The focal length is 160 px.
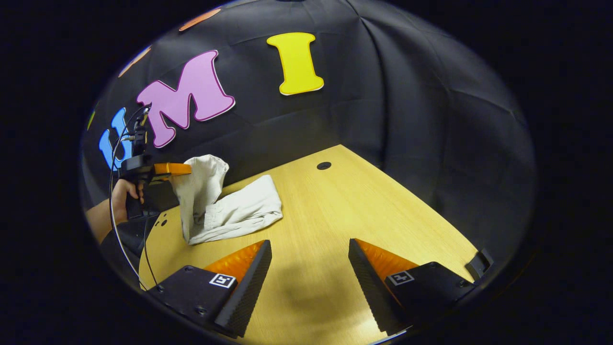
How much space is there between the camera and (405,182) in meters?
0.67

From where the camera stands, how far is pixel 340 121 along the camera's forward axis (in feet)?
2.08

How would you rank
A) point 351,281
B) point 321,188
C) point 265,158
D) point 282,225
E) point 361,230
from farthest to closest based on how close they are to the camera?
point 265,158 → point 321,188 → point 282,225 → point 361,230 → point 351,281

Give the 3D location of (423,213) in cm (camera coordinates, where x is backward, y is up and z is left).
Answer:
(-27.2, -9.8, -26.9)

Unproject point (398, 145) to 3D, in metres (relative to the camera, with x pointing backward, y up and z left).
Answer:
(-0.597, 0.160, -0.417)

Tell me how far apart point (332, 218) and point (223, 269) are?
1.001 feet

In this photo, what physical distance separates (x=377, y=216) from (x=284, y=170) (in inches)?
16.93

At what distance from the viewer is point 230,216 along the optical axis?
38.0cm

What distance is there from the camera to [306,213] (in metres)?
0.40

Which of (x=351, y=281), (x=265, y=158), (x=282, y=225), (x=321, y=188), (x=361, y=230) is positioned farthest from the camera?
(x=265, y=158)

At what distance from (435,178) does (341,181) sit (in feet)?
1.72

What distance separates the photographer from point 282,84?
453 millimetres

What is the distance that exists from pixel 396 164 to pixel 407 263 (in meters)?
0.69

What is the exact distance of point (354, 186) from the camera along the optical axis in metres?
0.44

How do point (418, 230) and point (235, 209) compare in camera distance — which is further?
point (235, 209)

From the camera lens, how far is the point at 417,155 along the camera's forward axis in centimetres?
56.6

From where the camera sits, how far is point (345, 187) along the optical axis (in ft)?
1.46

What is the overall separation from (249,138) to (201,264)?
0.53 meters

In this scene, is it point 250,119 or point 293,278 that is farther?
point 250,119

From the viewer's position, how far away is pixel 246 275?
7.9 centimetres

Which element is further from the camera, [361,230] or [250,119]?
[250,119]

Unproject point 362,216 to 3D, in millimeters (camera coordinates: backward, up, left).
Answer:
(-333, -108, -130)

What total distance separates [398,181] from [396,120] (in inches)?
13.67
